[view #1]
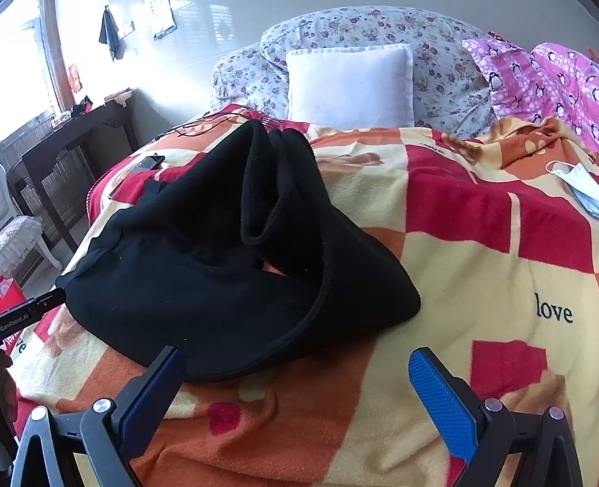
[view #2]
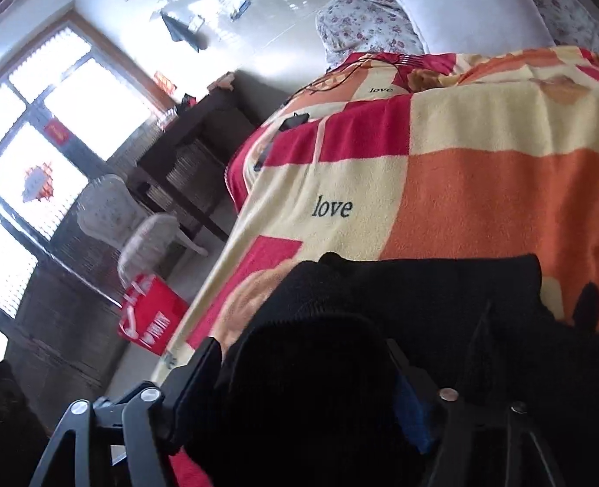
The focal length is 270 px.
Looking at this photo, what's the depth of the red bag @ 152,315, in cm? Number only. 116.8
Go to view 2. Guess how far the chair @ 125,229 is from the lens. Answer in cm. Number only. 166.9
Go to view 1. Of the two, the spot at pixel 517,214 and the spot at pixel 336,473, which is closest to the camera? spot at pixel 336,473
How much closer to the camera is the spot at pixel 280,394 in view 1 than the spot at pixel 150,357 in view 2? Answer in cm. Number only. 129.1
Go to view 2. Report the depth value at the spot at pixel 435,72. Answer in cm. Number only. 46.9
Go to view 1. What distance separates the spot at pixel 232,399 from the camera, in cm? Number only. 15.3
